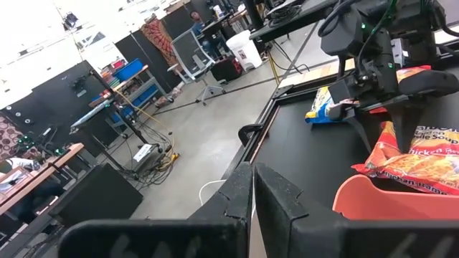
Prompt: The orange-red Maruchan packet at pixel (424, 168) — depth in millimetres? Format: JSON
Response: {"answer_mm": 300}

Prompt: Looking at the image, does the orange-red Maruchan packet at pixel (424, 168) sit to the right of the end effector? Format: JSON
Response: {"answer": true}

